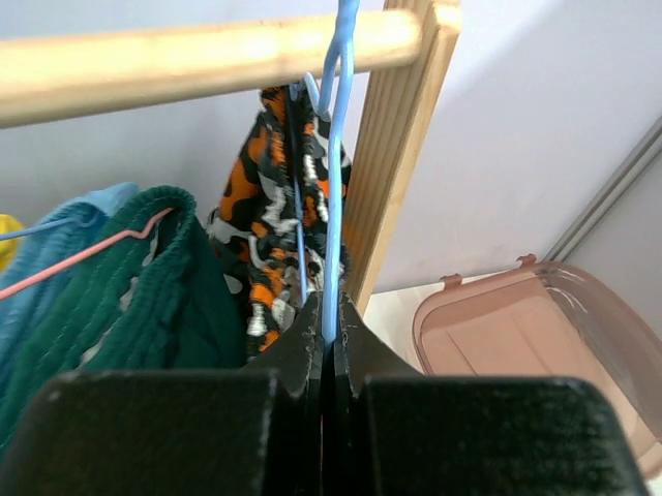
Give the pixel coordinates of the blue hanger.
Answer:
(336, 155)

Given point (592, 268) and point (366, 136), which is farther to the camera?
point (592, 268)

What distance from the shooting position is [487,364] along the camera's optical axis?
70.2 centimetres

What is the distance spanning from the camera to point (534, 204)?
721 mm

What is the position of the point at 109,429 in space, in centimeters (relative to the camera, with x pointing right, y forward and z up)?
(-1.7, 3.0, -1.4)

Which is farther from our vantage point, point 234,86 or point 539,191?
point 539,191

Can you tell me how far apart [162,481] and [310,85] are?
184 millimetres

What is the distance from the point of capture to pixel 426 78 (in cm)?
21.8

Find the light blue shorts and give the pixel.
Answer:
(40, 266)

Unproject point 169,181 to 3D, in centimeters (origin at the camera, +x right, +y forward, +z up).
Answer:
(-19.0, 47.1, 7.5)

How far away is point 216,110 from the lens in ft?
1.379

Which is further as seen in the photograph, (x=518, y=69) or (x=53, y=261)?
(x=518, y=69)

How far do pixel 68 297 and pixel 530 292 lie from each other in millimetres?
782

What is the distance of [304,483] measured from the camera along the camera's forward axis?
66 mm

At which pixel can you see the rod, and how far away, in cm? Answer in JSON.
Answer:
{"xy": [186, 57], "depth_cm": 15.7}

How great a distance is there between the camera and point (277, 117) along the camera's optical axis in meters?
0.228

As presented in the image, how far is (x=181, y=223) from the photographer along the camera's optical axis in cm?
32.8

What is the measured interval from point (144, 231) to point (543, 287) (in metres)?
0.758

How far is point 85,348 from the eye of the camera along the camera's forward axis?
0.854ft

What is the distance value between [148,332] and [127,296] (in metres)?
0.031
